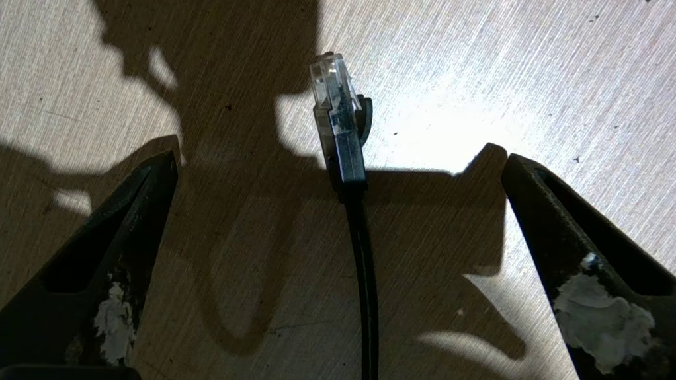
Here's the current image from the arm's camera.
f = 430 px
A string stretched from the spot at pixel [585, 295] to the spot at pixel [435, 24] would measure 8.2 centimeters.
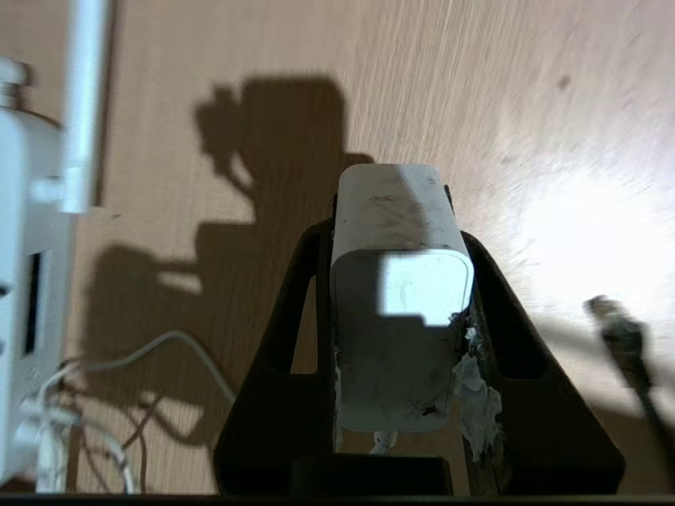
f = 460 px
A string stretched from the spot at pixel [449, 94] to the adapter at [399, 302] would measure 13.6 centimeters.
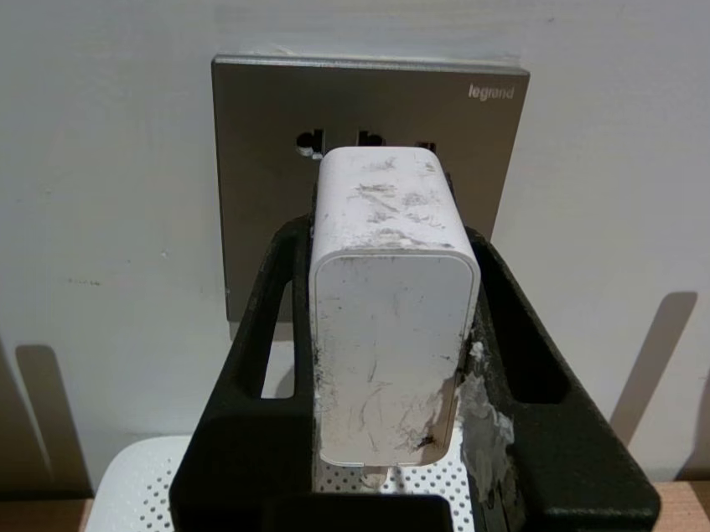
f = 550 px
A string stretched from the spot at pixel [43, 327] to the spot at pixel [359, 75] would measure 14.4 centimeters.
